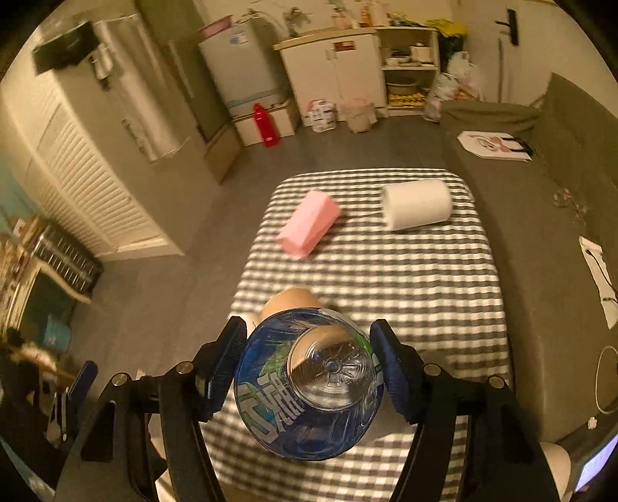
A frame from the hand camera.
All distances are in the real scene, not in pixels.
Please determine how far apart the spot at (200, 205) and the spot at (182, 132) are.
0.487 metres.
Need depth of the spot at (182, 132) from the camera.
1.106 metres.
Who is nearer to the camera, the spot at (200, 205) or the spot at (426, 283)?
The spot at (426, 283).
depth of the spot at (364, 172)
0.462 metres.
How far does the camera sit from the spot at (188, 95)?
1.195 metres.
